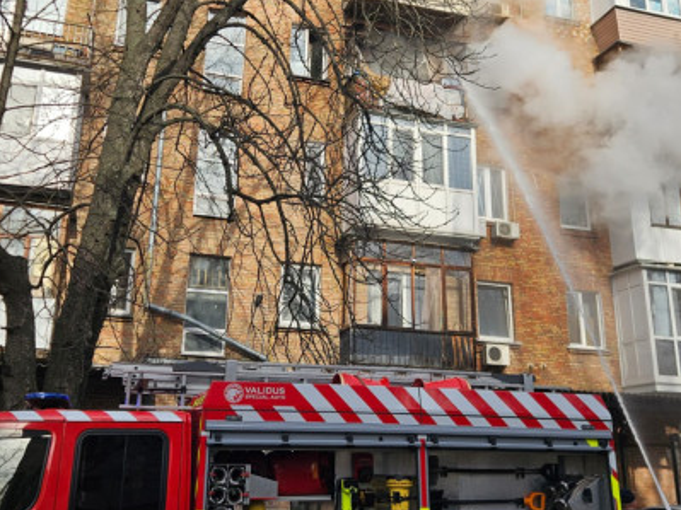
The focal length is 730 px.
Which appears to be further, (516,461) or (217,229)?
(217,229)

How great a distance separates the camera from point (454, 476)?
20.8 ft

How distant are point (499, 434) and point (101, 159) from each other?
5.26 m

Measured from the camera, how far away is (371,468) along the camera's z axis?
19.8 feet

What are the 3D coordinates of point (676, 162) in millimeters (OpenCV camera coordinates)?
(9085, -2504, 19850)

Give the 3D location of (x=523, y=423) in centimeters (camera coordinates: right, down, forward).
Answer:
(159, 147, 648)

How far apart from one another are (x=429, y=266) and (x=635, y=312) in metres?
5.79

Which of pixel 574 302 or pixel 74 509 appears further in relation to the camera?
pixel 574 302

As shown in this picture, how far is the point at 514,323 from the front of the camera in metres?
18.6

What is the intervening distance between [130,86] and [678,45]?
60.4ft

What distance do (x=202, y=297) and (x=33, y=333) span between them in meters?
8.81

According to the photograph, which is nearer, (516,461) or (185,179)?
(516,461)

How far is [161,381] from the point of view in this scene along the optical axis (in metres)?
6.55

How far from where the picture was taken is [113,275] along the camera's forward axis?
8.20 m

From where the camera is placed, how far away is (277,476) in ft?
18.9

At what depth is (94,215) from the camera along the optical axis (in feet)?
26.6

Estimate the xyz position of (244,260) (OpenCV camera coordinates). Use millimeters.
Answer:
(-2185, 110, 16603)

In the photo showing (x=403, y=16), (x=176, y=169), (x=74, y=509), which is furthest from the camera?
(x=176, y=169)

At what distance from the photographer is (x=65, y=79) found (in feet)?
51.7

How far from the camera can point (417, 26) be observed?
991cm

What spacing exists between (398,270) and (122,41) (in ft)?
28.2

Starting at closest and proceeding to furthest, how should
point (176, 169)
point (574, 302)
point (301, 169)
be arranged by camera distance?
point (301, 169) → point (176, 169) → point (574, 302)

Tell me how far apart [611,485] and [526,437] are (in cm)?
99
